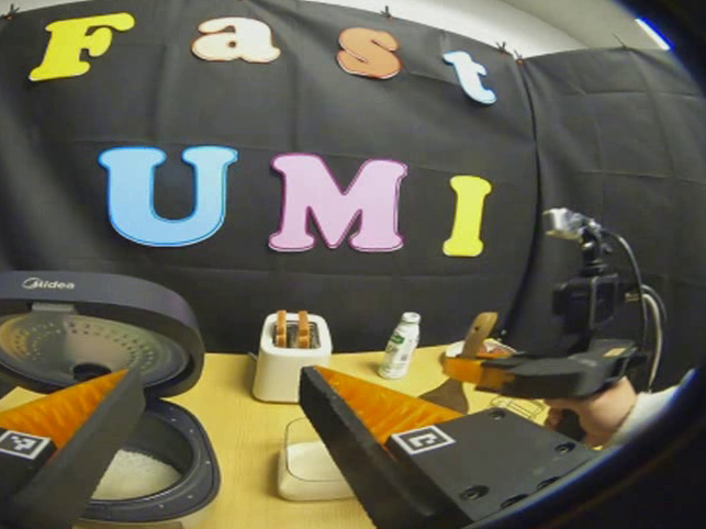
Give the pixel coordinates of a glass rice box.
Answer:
(306, 475)

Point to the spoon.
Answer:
[480,330]

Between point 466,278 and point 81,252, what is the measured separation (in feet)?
3.611

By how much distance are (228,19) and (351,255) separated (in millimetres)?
810

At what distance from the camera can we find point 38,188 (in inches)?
22.89

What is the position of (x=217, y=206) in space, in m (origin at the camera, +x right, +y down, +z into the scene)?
(-0.322, -0.159, 0.786)

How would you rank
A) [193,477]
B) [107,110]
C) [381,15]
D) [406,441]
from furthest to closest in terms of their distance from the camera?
[381,15] > [107,110] > [193,477] > [406,441]

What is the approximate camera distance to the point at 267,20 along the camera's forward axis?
2.386 feet

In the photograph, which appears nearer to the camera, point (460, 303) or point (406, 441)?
point (406, 441)

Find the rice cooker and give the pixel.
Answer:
(160, 484)

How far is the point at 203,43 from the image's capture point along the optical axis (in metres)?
0.676

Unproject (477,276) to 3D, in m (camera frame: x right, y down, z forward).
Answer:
(0.407, 0.047, 1.085)

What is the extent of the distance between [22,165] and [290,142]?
71.7 centimetres

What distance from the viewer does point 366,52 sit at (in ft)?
2.798

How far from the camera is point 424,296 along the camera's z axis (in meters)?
1.037

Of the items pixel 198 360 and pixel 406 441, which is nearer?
pixel 406 441

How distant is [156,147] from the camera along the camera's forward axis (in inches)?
27.29

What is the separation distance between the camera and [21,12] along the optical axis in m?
0.398

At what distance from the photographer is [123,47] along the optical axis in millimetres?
590

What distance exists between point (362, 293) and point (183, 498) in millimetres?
788
